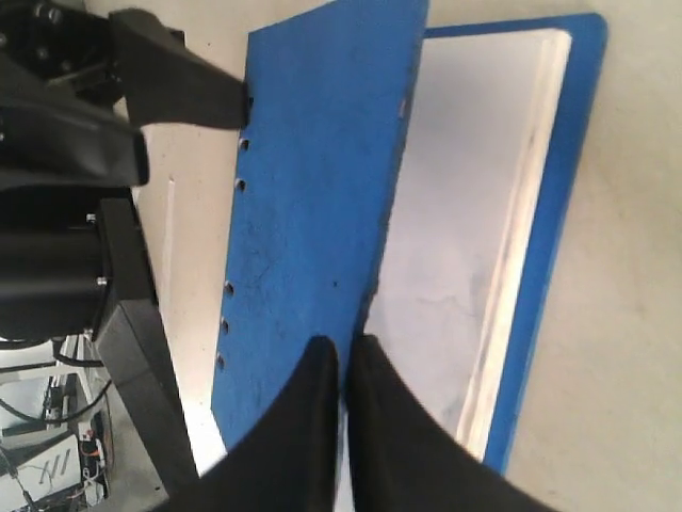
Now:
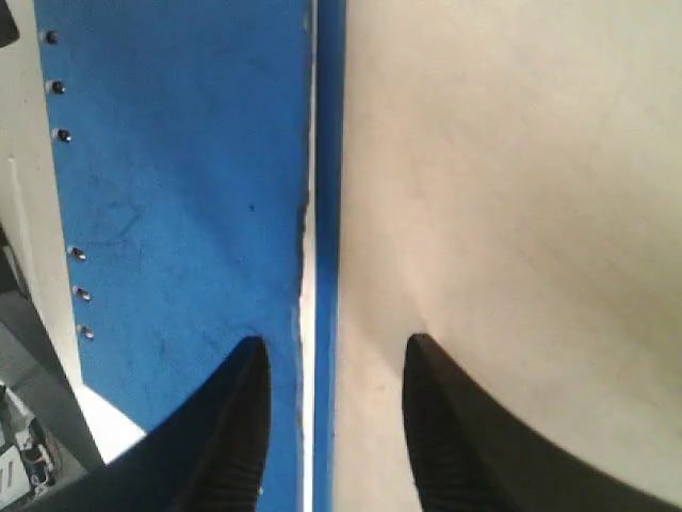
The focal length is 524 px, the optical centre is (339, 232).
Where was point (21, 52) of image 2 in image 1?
hidden
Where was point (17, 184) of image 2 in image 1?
[172, 205]
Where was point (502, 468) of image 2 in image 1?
on the gripper
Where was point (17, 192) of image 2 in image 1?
[170, 212]
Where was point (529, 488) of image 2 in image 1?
on the gripper
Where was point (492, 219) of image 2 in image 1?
out of view
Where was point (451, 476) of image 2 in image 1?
on the gripper
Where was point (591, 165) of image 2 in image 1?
out of view
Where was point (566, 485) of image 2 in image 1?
on the gripper
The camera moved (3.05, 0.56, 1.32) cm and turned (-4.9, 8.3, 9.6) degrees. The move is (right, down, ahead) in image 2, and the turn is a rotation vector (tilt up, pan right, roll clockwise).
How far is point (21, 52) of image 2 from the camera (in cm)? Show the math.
Match in image 1: hidden, so can't triangulate
Depth: about 29.8 cm
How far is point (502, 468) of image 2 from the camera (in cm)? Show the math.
Match in image 1: it moves with the camera, so can't triangulate
Depth: about 6.8 cm
